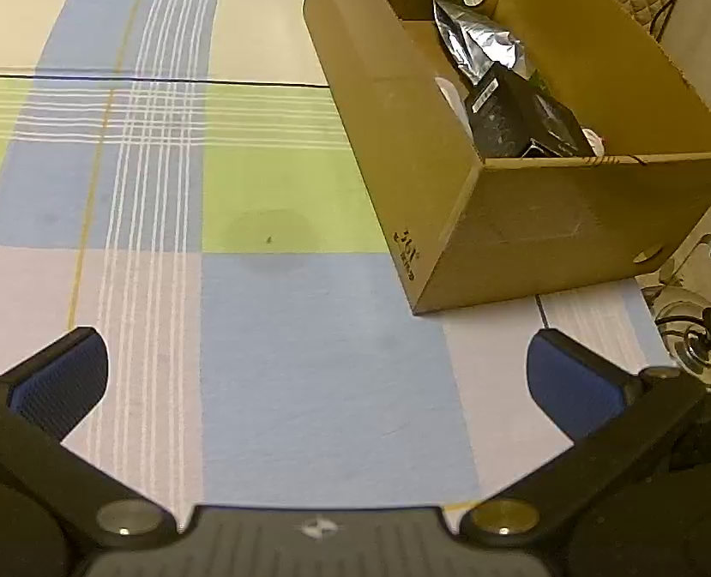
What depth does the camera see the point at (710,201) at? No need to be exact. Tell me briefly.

Depth: 388 mm.

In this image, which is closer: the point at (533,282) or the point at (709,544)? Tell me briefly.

The nearer one is the point at (709,544).

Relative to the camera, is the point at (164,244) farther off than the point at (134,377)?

yes

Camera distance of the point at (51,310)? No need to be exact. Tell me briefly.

It's 340 mm away.

